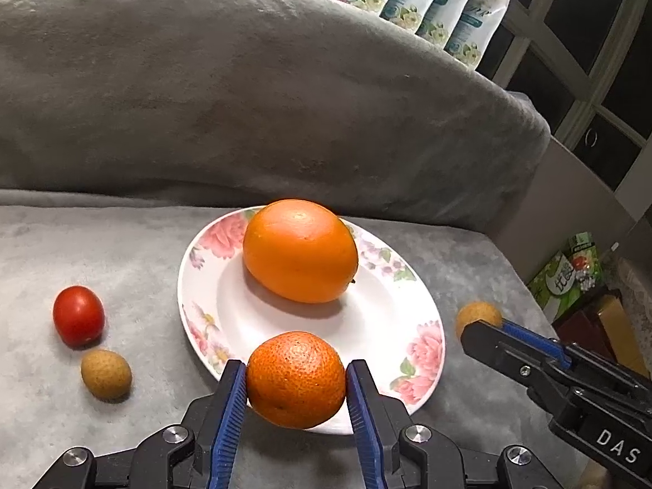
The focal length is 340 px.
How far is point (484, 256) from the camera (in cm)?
39.1
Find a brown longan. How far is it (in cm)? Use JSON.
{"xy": [106, 375], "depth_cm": 14.4}
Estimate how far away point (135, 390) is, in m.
0.16
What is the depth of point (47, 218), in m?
0.21
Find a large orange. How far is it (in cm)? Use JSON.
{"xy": [300, 251], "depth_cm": 20.0}
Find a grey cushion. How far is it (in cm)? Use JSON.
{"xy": [192, 95], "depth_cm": 20.8}
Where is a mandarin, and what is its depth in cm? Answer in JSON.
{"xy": [297, 379], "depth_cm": 10.8}
